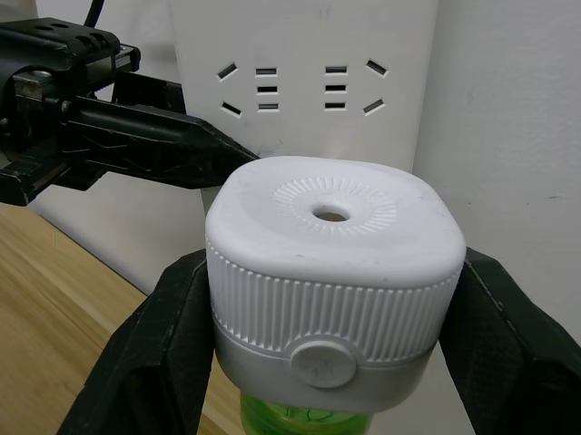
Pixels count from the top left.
Question: Estimate the distance from the camera to the small white rounded heater at [336, 256].
Answer: 6 centimeters

Question: Estimate the camera's range to the bottle at [263, 419].
Answer: 10 centimeters

Question: Tell me how wide the small white rounded heater at [336, 256] is.
Answer: 5 centimeters

